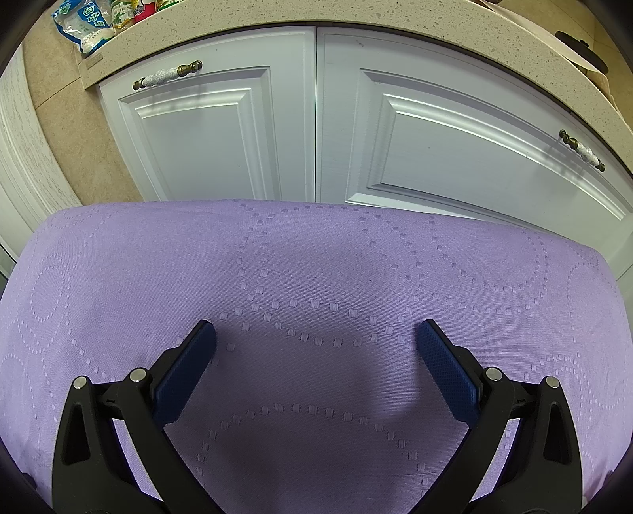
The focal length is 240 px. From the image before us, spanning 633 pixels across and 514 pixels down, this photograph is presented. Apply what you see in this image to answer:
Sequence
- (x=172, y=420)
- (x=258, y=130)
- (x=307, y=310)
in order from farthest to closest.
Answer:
(x=258, y=130) → (x=307, y=310) → (x=172, y=420)

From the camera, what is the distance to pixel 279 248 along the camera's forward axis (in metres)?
0.133

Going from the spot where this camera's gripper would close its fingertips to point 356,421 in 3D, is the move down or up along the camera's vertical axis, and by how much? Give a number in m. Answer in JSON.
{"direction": "down", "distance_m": 0.033}

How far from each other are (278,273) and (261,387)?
58mm

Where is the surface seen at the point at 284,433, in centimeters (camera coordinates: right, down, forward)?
(-1.4, 7.4, 8.1)

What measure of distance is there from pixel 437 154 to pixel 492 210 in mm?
147

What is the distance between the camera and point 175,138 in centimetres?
30.4

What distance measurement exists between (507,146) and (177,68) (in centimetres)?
42.8

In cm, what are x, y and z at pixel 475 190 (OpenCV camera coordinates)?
(23.2, -9.6, 29.5)

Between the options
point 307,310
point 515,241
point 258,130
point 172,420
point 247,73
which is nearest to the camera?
point 172,420

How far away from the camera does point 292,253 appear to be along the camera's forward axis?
0.132m

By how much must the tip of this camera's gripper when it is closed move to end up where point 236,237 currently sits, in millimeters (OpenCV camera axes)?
(-49, -47, 9)

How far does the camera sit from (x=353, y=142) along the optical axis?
0.961 feet

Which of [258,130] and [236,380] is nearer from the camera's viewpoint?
[236,380]

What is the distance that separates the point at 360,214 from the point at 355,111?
18.2 cm

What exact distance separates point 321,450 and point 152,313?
108 millimetres

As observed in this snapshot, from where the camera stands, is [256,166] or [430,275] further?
[256,166]

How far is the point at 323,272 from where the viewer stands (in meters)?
0.125

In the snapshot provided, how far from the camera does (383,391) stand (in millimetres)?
91

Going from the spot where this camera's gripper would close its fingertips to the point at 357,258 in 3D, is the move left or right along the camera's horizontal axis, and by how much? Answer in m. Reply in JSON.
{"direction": "right", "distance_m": 0.020}

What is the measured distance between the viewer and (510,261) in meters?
0.128

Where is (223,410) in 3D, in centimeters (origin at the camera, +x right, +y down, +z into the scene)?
(-4.1, 6.8, 8.5)

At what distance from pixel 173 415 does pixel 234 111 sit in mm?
322

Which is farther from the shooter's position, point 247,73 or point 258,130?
point 258,130

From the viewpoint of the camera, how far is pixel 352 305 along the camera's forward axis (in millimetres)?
114

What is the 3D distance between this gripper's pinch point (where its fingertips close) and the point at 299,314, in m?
0.022

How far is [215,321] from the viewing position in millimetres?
108
